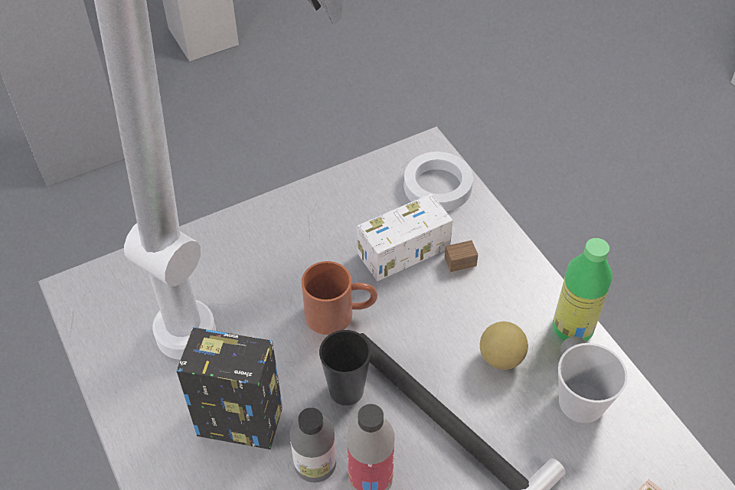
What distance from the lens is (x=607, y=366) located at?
1245 millimetres

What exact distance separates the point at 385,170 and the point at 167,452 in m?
0.587

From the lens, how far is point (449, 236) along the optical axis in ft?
4.643

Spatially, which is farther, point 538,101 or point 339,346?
point 538,101

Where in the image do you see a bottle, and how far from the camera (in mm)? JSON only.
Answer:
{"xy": [370, 450], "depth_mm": 1091}

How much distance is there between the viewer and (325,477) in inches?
47.15

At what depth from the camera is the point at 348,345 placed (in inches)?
49.08

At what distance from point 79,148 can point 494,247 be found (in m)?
1.514

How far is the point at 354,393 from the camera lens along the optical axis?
1.244 meters

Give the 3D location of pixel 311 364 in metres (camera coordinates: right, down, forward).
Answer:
(-0.078, 0.169, 1.311)

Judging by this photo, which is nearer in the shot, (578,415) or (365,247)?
(578,415)

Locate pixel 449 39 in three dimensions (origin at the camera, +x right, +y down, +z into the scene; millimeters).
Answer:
(264, -660, 2994)

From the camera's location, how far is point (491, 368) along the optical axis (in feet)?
4.287

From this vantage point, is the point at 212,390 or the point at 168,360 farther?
the point at 168,360

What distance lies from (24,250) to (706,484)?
1.864m

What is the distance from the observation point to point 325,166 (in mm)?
2646

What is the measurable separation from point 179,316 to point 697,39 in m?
2.300

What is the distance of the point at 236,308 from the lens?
53.99 inches
